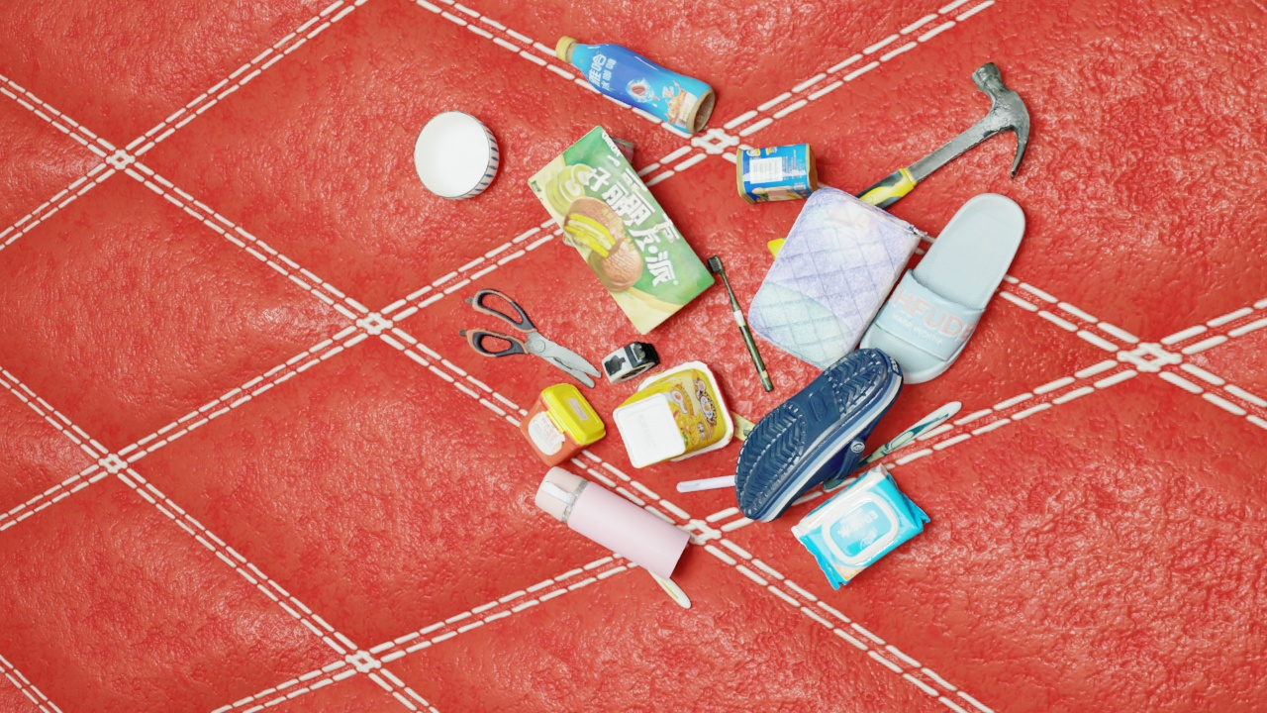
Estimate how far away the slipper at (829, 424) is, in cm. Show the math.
Edge pixels: (736, 497), (901, 371)
True size across the view ≈ 24.2 cm
Size in pixels = √((901 − 736)² + (497 − 371)²) = 208 px
Focal length ≈ 910 px
Distance = focal length × true size ÷ size in pixels = 910 × 24.2 ÷ 208 = 105.9 cm
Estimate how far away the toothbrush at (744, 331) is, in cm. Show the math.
Edge pixels: (711, 256), (769, 391)
True size across the view ≈ 18.4 cm
Size in pixels = √((769 − 711)² + (391 − 256)²) = 147 px
Distance = focal length × true size ÷ size in pixels = 910 × 18.4 ÷ 147 = 113.9 cm
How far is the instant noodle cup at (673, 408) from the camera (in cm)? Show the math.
Edge pixels: (620, 437), (723, 397)
True size across the view ≈ 13.4 cm
Size in pixels = √((723 − 620)² + (437 − 397)²) = 110 px
Distance = focal length × true size ÷ size in pixels = 910 × 13.4 ÷ 110 = 110.9 cm
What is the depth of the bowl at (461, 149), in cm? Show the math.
Edge pixels: (456, 110), (456, 199)
True size across the view ≈ 12.0 cm
Size in pixels = 199 − 110 = 89 px
Distance = focal length × true size ÷ size in pixels = 910 × 12.0 ÷ 89 = 122.7 cm
